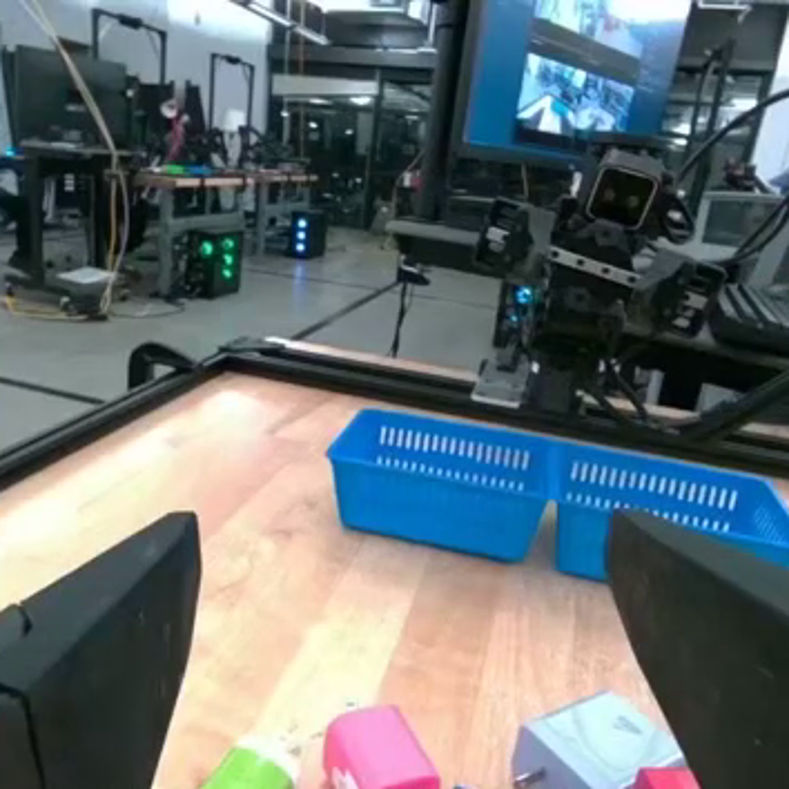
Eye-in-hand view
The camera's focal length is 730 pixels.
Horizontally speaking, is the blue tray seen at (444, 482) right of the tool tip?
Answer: Yes.
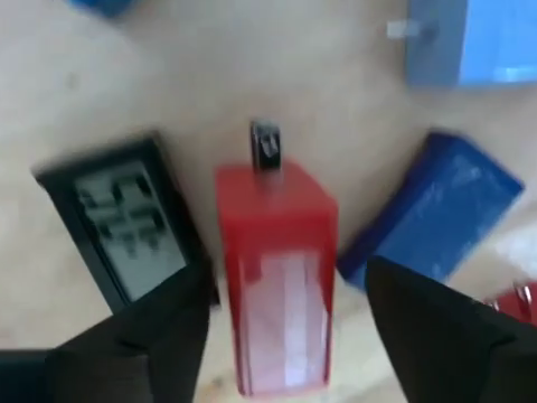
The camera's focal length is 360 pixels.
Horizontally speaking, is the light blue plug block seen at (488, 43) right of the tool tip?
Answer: Yes.
